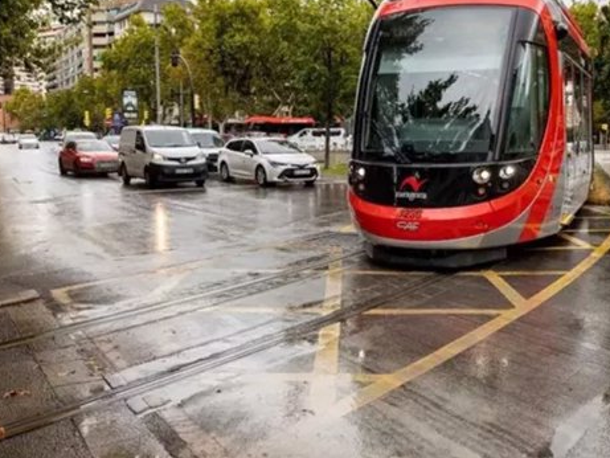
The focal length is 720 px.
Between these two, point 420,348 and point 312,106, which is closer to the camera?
point 420,348

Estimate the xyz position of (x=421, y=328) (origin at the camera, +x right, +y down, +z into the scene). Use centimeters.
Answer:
(102, 88, 635)

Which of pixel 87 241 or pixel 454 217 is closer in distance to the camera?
pixel 454 217

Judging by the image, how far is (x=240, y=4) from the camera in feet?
159

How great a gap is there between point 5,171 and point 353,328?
32101 mm

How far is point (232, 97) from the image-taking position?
5228cm

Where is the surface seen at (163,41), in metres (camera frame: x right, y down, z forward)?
(-12.34, -16.34, 63.01)

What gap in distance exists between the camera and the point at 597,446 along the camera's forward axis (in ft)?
13.1

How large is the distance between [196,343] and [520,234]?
4.66 metres

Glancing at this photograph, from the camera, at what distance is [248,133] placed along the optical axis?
2438 inches

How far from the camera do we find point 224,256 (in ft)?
33.9

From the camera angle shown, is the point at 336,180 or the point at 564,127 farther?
the point at 336,180

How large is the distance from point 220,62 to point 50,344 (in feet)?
145

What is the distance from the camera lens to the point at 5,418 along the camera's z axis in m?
4.56

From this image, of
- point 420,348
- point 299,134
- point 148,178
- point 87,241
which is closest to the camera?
point 420,348

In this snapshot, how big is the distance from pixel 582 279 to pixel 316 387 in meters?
4.56

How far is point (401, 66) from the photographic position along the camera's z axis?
9046 millimetres

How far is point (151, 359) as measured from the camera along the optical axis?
5663 millimetres

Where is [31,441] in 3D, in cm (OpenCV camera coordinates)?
(-157, 122, 423)

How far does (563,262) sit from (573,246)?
1.41m

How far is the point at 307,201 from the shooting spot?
1829 centimetres

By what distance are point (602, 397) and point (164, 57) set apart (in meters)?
64.0

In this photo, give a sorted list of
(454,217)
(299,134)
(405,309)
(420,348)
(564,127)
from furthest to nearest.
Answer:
(299,134) → (564,127) → (454,217) → (405,309) → (420,348)
